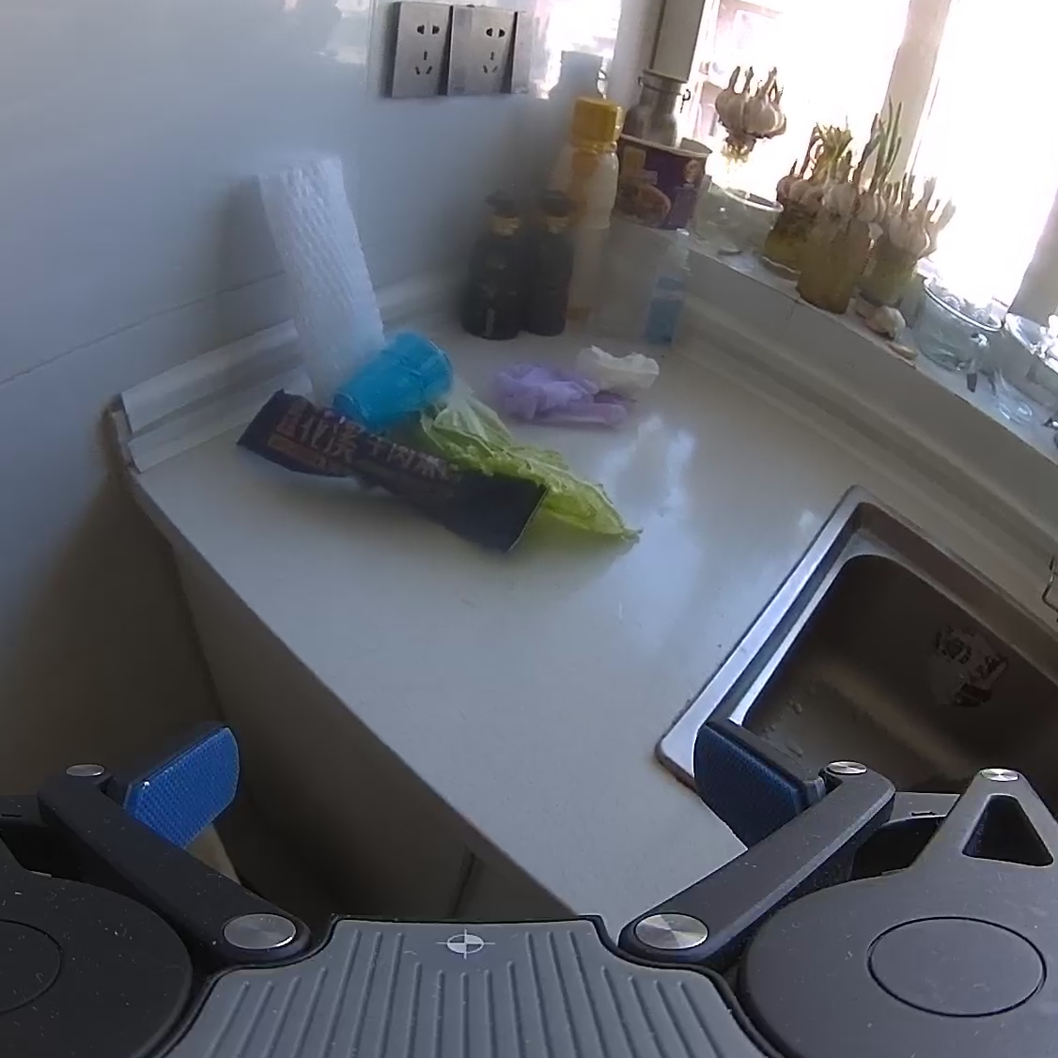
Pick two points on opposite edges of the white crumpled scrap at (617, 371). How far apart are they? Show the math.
True span ≈ 7.7 cm
Edges: (576, 358), (653, 383)
Span in pixels = sqrt((653 - 576)^2 + (383 - 358)^2) = 81 px
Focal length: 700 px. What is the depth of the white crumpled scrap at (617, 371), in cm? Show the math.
Depth = focal length * true span / span in pixels = 700 * 7.7 / 81 = 66.5 cm
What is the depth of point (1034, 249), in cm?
50.8
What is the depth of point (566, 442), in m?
0.605
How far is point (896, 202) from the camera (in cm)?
55.9
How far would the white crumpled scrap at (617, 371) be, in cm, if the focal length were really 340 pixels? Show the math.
Depth = focal length * true span / span in pixels = 340 * 7.7 / 81 = 32.3 cm
